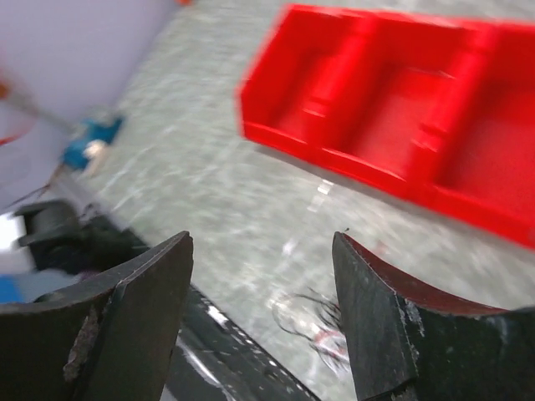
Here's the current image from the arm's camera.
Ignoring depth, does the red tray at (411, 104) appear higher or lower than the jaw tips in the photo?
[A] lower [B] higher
B

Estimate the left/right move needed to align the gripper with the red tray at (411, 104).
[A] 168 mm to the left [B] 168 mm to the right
B

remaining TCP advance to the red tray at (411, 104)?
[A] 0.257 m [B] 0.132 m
A

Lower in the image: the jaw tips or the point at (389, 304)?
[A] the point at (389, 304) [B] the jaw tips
A

